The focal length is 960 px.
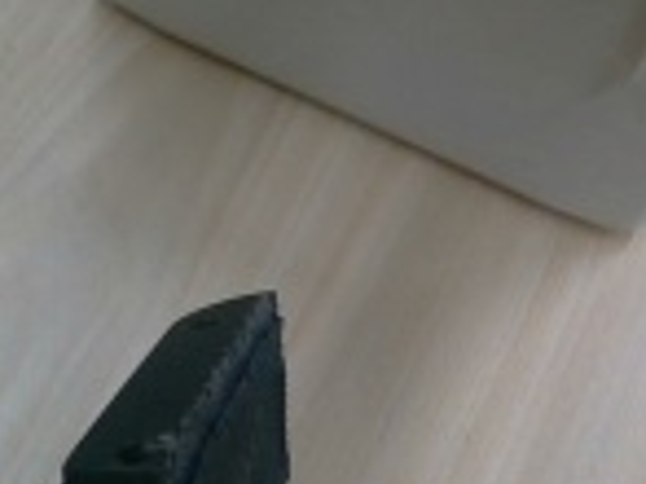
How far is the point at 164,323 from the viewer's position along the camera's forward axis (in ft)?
0.730

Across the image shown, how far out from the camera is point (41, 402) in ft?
0.704

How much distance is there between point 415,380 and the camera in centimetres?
21.9

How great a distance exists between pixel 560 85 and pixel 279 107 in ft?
0.270

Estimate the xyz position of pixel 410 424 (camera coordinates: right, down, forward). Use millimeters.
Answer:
(20, 42, 214)

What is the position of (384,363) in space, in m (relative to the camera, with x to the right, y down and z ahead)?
(0.015, 0.028, 0.220)

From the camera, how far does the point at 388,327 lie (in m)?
0.223

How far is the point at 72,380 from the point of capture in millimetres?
216

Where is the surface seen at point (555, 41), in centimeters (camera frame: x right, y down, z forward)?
(4.3, -3.7, 17.5)

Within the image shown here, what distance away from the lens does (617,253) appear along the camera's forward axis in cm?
23.3

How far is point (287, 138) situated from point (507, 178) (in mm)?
56

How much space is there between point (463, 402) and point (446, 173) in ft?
0.193

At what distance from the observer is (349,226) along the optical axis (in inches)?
9.19

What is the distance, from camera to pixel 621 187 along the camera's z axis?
8.16 inches

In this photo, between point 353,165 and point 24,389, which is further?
point 353,165

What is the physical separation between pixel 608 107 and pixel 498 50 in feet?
0.080

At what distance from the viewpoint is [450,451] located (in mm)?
212

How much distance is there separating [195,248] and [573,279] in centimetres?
9.1

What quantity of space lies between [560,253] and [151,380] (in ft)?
0.543
